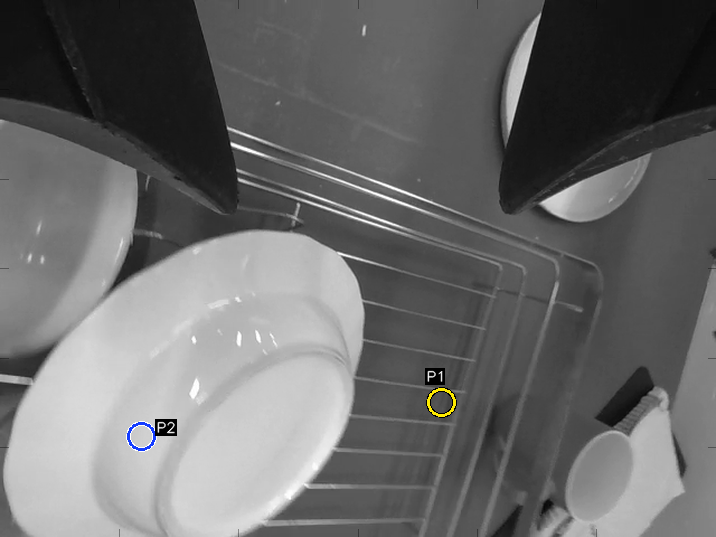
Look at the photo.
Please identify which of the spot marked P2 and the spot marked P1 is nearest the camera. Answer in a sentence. Between the spot marked P2 and the spot marked P1, the one more in the foreground is the spot marked P2.
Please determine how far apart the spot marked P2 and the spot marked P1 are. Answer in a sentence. Taking depth into account, the spot marked P2 and the spot marked P1 are 288 mm apart.
